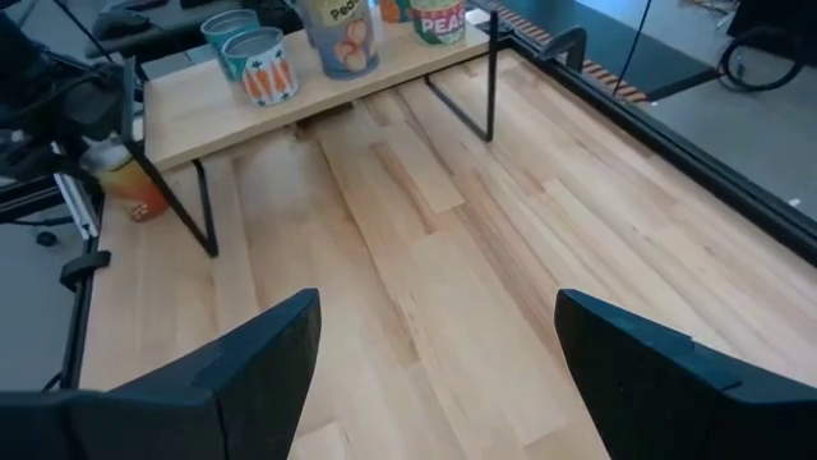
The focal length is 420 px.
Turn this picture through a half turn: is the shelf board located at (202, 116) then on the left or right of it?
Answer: right
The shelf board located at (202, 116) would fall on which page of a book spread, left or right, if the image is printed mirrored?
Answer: right
